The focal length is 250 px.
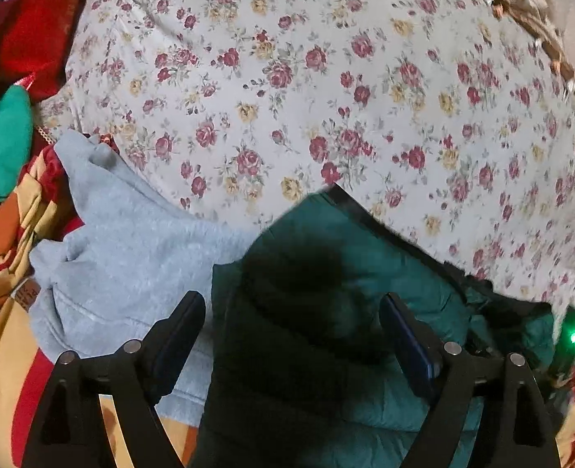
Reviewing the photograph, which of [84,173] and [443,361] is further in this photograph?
[84,173]

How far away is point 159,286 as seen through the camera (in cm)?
20.6

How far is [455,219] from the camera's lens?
26.5 centimetres

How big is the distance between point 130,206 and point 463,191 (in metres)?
0.383

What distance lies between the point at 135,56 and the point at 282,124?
25.3 cm

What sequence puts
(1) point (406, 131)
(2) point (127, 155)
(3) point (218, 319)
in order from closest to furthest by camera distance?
(3) point (218, 319), (1) point (406, 131), (2) point (127, 155)

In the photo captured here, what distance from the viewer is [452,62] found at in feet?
0.667

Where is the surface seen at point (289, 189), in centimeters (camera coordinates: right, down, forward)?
(0.2, -4.8, 27.1)

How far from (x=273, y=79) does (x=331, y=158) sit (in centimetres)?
11.7

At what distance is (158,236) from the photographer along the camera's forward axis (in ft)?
0.745

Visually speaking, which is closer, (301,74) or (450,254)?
(301,74)

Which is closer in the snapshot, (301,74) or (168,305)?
(168,305)

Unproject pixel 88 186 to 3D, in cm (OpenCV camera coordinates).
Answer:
(-22.1, -5.2, 21.4)

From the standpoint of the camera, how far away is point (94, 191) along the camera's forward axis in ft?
0.719

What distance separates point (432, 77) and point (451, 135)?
0.237ft

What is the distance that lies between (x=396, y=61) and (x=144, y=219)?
0.321 metres

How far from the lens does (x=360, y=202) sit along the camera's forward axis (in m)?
0.268

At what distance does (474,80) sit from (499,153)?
0.325 ft

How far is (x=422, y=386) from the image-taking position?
0.214 feet

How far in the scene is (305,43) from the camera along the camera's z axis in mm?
232

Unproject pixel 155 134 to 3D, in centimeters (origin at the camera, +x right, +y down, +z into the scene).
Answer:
(-16.3, -12.1, 26.7)

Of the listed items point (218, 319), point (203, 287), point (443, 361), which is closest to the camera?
point (443, 361)

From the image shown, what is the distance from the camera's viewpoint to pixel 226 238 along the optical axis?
24.7cm
